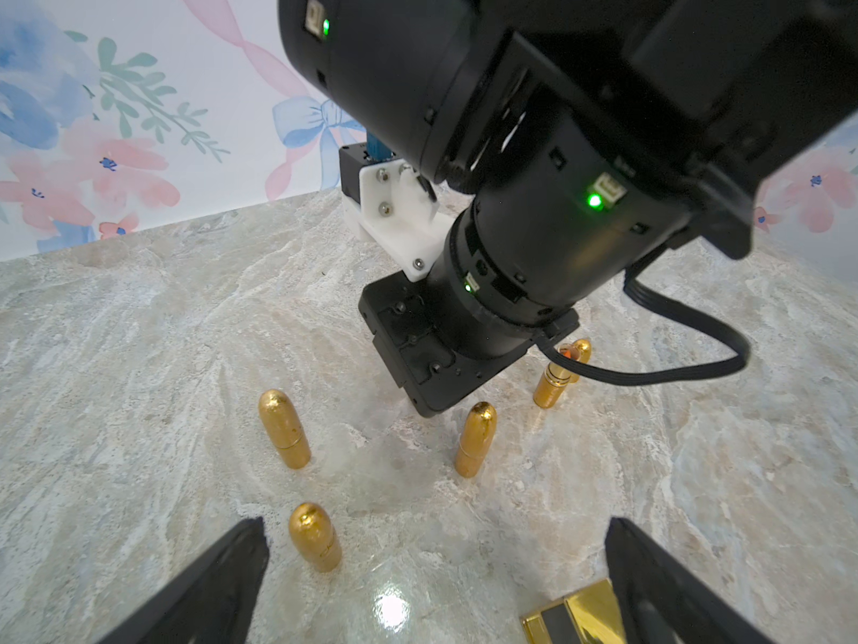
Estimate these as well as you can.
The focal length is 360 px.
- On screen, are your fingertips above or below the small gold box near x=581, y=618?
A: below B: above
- B: above
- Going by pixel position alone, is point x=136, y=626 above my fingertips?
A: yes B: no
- B: no
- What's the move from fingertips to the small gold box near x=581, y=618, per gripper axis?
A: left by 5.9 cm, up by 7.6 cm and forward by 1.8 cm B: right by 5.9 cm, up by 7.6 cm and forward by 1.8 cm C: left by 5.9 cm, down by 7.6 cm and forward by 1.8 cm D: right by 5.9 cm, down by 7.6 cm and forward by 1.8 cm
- D: right by 5.9 cm, down by 7.6 cm and forward by 1.8 cm
